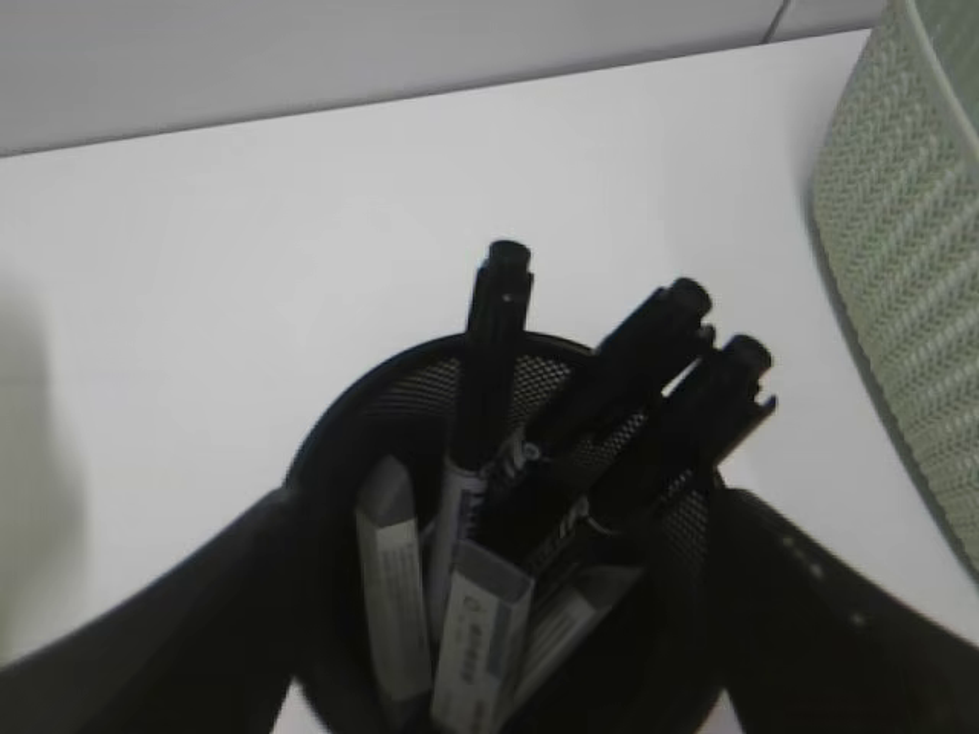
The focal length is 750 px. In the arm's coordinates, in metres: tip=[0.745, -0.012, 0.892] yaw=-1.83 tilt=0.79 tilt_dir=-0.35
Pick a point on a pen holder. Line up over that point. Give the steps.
Pen holder: pixel (670, 695)
Where the gripper would land: (487, 562)
Error right in the image ≈ 0.031 m
Error up in the image ≈ -0.023 m
Image right, in the arm's axes = (cos(yaw), sin(yaw)) = (cos(-1.83), sin(-1.83)) = (-0.256, -0.967)
Image up, in the arm's axes = (-sin(yaw), cos(yaw)) = (0.967, -0.256)
Move = error right * image right + error up * image up = 0.031 * (-0.256, -0.967) + (-0.023) * (0.967, -0.256) = (-0.030, -0.024) m
Target = tip + move = (0.745, -0.012) + (-0.030, -0.024) = (0.715, -0.036) m
Distance to move = sqrt((-0.030)^2 + (-0.024)^2) = 0.038 m
Lined up to begin with (within 0.02 m)? 0.038 >= 0.02, so no
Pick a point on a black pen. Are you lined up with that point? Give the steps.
Black pen: pixel (500, 294)
Where the gripper would land: (487, 562)
Error right in the image ≈ -0.001 m
Error up in the image ≈ 0.040 m
Image right, in the arm's axes = (cos(yaw), sin(yaw)) = (cos(-1.83), sin(-1.83)) = (-0.256, -0.967)
Image up, in the arm's axes = (-sin(yaw), cos(yaw)) = (0.967, -0.256)
Move = error right * image right + error up * image up = -0.001 * (-0.256, -0.967) + 0.040 * (0.967, -0.256) = (0.039, -0.009) m
Target = tip + move = (0.745, -0.012) + (0.039, -0.009) = (0.784, -0.021) m
Distance to move = sqrt(0.039^2 + (-0.009)^2) = 0.040 m
Lined up (within 0.02 m)? 0.040 >= 0.02, so no
